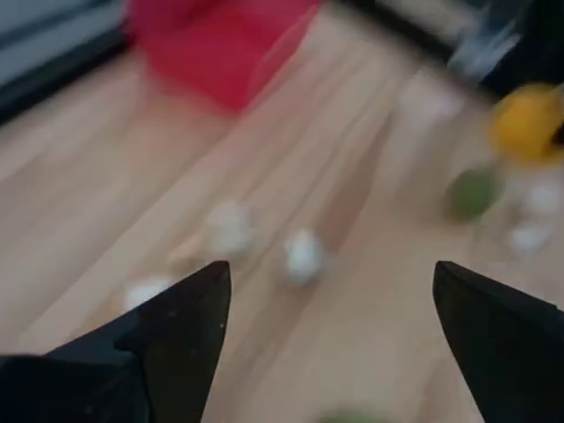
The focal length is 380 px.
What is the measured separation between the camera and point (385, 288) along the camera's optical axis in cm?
31.5

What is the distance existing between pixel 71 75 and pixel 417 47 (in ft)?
1.370

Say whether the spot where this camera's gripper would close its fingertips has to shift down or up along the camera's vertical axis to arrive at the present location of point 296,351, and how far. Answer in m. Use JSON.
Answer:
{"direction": "down", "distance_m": 0.080}

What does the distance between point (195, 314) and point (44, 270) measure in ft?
0.750

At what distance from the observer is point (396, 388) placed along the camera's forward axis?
27.3 centimetres

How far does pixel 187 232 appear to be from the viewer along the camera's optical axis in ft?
0.979

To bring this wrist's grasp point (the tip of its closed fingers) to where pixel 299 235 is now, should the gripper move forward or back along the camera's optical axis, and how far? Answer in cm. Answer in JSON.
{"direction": "forward", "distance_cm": 18.4}

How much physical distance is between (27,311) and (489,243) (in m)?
0.388

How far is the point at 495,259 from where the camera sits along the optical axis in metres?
0.360

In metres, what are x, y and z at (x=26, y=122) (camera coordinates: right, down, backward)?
(-0.204, -0.071, -0.315)

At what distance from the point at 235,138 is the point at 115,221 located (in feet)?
0.430

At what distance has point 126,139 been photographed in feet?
1.079

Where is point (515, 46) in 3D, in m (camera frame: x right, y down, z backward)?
(0.285, -0.201, -0.448)

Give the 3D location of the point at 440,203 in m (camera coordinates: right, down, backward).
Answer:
(0.162, -0.008, -0.381)

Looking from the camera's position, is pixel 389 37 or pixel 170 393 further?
pixel 389 37

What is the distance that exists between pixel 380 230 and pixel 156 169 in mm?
201

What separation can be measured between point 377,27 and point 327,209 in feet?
1.054

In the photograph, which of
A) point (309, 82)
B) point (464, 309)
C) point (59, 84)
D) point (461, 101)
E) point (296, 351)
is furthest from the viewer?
point (461, 101)

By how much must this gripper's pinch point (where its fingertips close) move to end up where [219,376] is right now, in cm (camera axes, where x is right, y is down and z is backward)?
(-5.7, 8.8, -14.2)

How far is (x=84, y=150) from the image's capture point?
31.4 centimetres

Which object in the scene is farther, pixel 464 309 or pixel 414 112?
pixel 414 112

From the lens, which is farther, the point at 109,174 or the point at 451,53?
the point at 451,53

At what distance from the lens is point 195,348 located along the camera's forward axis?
0.080 m

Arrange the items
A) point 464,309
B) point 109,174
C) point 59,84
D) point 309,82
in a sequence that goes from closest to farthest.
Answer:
point 464,309
point 109,174
point 59,84
point 309,82

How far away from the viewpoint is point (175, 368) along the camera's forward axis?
0.071 m

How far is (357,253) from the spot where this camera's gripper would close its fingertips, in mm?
224

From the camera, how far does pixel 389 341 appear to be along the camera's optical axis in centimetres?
29.1
